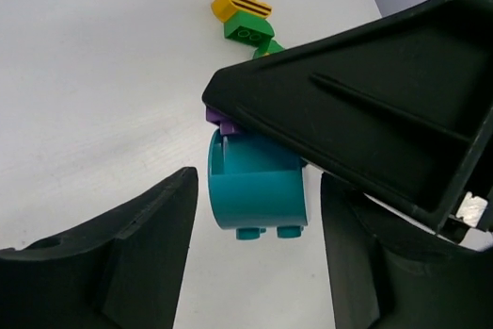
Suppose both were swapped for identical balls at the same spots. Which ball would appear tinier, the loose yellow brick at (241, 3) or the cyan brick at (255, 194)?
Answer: the loose yellow brick
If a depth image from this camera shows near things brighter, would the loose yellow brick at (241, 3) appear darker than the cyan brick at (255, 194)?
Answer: yes
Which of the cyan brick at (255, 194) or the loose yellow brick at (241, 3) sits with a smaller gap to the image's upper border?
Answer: the loose yellow brick
